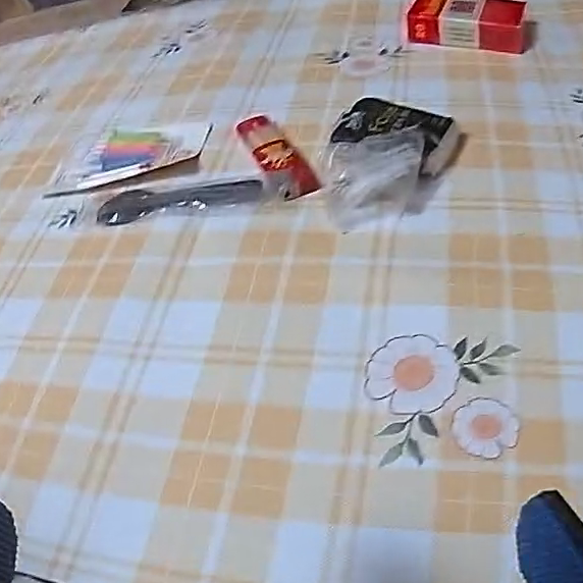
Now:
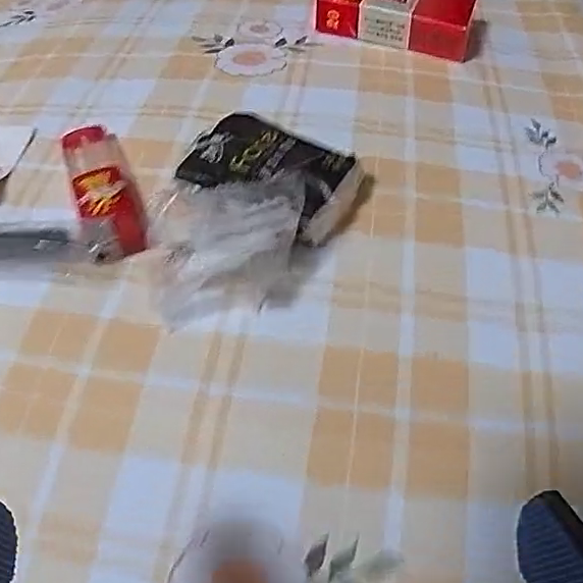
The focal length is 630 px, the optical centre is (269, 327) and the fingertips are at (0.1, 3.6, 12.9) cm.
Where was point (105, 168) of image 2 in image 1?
[276, 141]
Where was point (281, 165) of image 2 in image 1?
[404, 125]
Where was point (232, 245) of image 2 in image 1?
[381, 173]
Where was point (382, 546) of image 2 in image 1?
[503, 341]
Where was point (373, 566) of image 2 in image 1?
[499, 352]
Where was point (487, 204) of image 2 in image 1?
[548, 144]
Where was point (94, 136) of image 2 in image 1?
[261, 122]
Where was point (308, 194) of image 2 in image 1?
[425, 141]
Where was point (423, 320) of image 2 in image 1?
[512, 214]
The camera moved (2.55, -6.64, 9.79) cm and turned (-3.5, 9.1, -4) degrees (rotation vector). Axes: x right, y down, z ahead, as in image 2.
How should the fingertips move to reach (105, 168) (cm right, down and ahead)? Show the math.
Same point in image 1: (276, 141)
Lens distortion: too large to triangulate
Depth by eye ≈ 25.5 cm
Right of the camera ≈ -7.0 cm
Down from the camera ≈ -6.8 cm
From the fingertips = (right, down, depth) - fingertips = (-7.0, -6.8, 25.5) - (0.1, 3.6, 12.9) = (-7.1, -10.4, 12.6) cm
Between the fingers? no
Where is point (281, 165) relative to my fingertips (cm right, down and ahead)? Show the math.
Same point in image 1: (404, 125)
Lens distortion: too large to triangulate
Depth by eye ≈ 23.4 cm
Right of the camera ≈ 0.5 cm
Down from the camera ≈ -6.2 cm
From the fingertips = (right, down, depth) - fingertips = (0.5, -6.2, 23.4) - (0.1, 3.6, 12.9) = (0.4, -9.8, 10.5) cm
Between the fingers? no
